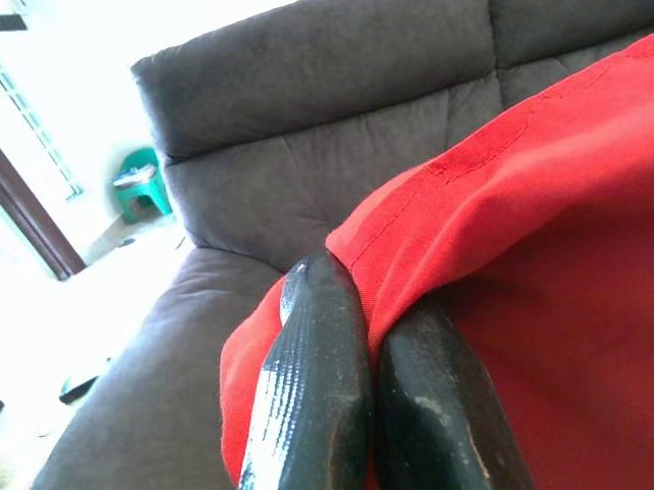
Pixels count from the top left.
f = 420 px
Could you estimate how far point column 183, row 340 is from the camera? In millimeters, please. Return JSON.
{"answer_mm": 568}
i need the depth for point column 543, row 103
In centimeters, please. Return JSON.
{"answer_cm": 8.5}
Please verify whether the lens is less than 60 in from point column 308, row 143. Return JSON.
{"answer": true}
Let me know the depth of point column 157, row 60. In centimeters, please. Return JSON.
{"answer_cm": 73.1}
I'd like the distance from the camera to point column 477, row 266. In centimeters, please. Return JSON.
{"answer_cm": 6.6}
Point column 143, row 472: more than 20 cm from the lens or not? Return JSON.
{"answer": true}
